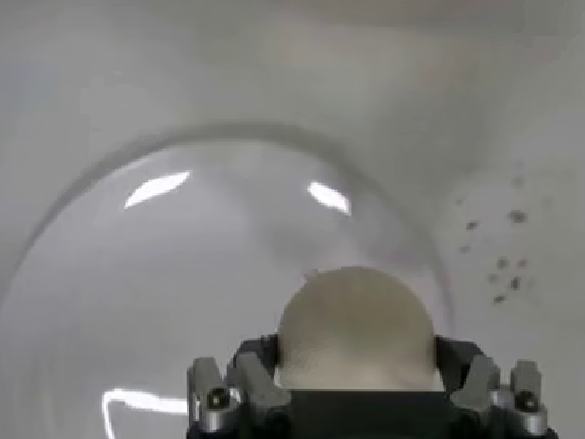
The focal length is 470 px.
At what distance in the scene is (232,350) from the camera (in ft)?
1.143

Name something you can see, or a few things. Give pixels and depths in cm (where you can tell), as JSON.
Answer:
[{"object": "bare plate", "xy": [132, 328], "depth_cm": 34.6}, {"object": "baozi", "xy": [355, 328]}]

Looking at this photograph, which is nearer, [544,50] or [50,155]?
[50,155]

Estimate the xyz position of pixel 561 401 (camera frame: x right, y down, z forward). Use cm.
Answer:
(22.1, 15.0, 35.7)

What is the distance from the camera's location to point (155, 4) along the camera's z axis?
1.263ft

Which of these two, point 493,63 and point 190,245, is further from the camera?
point 493,63

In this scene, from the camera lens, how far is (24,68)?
1.223ft

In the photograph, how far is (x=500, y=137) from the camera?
38.5 centimetres

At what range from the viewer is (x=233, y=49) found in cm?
38.3

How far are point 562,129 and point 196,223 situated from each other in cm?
32.0

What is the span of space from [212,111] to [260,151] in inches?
2.33

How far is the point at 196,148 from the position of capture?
0.346m

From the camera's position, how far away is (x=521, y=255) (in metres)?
0.372

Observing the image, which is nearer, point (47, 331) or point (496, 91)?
point (47, 331)

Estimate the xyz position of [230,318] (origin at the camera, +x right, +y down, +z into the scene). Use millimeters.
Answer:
(-45, 75, 351)

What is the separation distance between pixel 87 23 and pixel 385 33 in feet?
0.779

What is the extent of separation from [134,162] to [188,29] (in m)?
0.122

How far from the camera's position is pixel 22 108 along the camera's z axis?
14.51 inches
